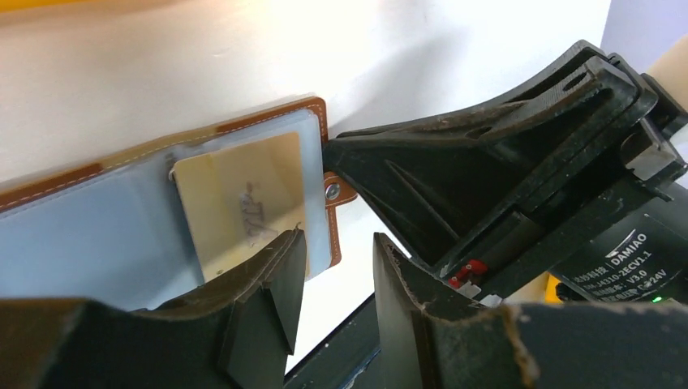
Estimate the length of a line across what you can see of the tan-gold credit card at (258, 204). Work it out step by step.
True size ≈ 5.6 cm
Edge pixels: (188, 222), (303, 193)
Apparent size = sqrt((303 - 188)^2 + (222 - 193)^2) = 119 px
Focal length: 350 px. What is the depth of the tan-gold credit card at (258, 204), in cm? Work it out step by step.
Distance = focal length * true size / apparent size = 350 * 5.6 / 119 = 16.5 cm
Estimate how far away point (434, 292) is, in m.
0.082
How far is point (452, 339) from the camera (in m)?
0.042
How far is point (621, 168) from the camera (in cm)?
10.5
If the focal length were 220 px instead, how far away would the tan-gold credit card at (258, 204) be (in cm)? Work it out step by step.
Distance = focal length * true size / apparent size = 220 * 5.6 / 119 = 10.4 cm
